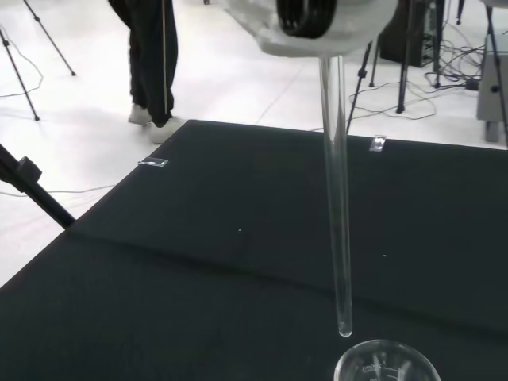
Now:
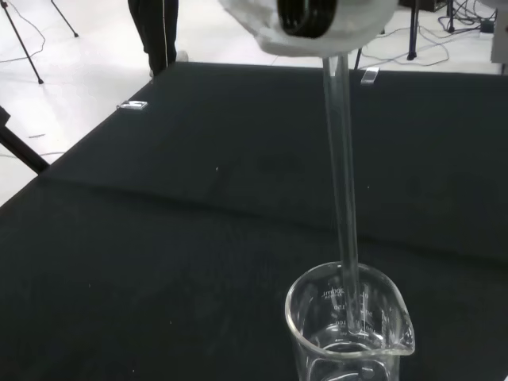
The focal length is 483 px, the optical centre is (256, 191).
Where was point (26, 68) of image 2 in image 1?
[22, 104]
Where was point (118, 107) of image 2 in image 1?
[140, 163]
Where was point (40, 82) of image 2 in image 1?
[37, 119]
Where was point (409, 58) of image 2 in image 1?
[398, 111]
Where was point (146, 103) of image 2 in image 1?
[167, 161]
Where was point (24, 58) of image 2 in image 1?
[21, 94]
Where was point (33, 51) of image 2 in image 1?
[31, 88]
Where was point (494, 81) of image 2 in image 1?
[494, 155]
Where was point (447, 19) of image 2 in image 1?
[433, 75]
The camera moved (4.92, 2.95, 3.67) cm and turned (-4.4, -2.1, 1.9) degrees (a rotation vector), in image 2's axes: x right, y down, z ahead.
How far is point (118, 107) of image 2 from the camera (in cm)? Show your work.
In image 1: (140, 163)
Lens distortion: small
Without the rotation = (140, 163) rotated by (4.4, 2.1, -1.9) degrees = (156, 130)
Disparity in x = 156 − 118 = 38 px
Pixels from centre = 156 − 256 = -100 px
Depth = (focal length × move right − pixels from centre × move ahead) ÷ disparity = (483 × 4.92 − (-100) × 3.67) ÷ 38 = (2376.36 − (-367)) ÷ 38 = 2743.36 ÷ 38 = 72.2 cm
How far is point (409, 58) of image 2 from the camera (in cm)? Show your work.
In image 1: (398, 111)
Lens distortion: small
Without the rotation = (398, 111) rotated by (4.4, 2.1, -1.9) degrees = (417, 66)
Disparity in x = 417 − 409 = 8 px, too small to triangulate
Depth ≈ 238.5 cm
